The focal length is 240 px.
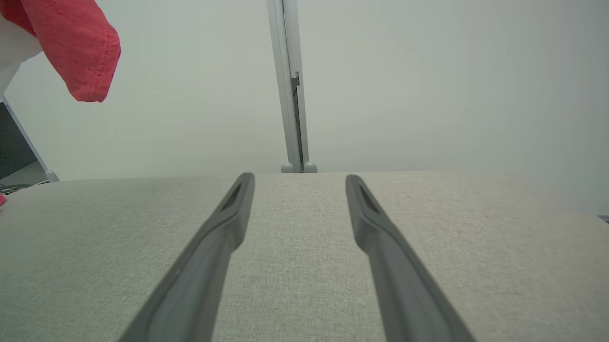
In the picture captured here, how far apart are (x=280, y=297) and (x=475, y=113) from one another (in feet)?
2.08

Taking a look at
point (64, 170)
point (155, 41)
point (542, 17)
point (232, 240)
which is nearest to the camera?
point (232, 240)

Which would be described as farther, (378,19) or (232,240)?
(378,19)

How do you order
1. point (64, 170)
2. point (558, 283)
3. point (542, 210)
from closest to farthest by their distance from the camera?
point (558, 283) → point (542, 210) → point (64, 170)

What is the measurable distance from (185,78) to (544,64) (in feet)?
2.87

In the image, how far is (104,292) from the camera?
0.21 m

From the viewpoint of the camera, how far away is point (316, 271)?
0.713 ft

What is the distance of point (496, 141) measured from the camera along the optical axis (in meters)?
0.59

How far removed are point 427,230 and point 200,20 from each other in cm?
65.4

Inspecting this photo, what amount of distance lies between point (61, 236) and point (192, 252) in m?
0.38

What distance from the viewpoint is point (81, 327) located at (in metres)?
0.18

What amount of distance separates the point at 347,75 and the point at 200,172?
0.55 metres

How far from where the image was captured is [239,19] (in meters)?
0.55

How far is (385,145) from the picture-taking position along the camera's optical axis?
645mm

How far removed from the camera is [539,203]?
28.3 centimetres

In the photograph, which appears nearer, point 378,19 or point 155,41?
point 378,19

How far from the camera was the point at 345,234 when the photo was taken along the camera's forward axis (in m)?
0.26

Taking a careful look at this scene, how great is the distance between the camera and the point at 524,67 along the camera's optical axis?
505 mm

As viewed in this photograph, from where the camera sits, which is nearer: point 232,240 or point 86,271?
point 232,240

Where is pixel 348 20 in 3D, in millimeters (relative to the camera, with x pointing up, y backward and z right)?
(336, -518, 103)

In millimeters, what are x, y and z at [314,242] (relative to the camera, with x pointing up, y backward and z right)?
(-79, -251, 12)

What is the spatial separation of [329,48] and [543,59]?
1.587ft

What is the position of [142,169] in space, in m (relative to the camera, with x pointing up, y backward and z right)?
(-0.001, -0.796, -0.560)
